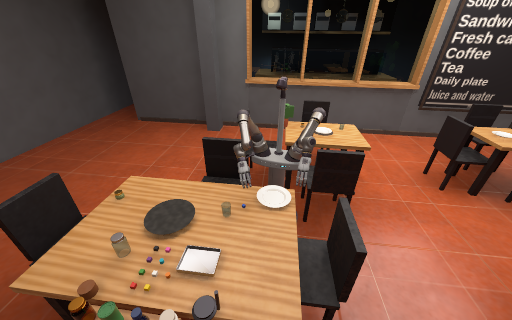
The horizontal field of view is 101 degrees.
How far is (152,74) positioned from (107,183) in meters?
2.686

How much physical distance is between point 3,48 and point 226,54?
3.473 meters

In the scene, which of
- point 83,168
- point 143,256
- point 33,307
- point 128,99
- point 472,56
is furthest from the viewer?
point 128,99

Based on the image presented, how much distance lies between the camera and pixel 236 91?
4526mm

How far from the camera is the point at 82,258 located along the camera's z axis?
45.78 inches

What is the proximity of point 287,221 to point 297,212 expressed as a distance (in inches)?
45.76

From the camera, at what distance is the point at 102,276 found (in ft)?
3.538

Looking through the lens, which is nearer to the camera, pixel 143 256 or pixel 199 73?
pixel 143 256

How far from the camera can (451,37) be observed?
11.878 feet

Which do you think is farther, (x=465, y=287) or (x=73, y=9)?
(x=73, y=9)

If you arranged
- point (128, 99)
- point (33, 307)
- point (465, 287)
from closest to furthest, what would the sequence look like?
point (33, 307)
point (465, 287)
point (128, 99)

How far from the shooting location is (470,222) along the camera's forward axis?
2.415 metres

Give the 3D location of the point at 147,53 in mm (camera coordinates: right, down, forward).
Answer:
(-2215, -2174, 4358)

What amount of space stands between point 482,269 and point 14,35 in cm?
681.9

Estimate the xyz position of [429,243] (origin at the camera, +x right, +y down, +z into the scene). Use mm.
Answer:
(1757, 846, 2162)

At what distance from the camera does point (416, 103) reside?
421.9 cm

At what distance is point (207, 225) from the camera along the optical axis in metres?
1.374

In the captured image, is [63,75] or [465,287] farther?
[63,75]

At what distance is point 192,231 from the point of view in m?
1.331

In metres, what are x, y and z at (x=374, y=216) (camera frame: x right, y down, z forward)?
(1.375, 0.656, 2.478)

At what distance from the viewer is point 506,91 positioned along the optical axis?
3.919m

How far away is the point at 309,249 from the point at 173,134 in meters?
3.760

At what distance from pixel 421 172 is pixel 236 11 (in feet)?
13.449
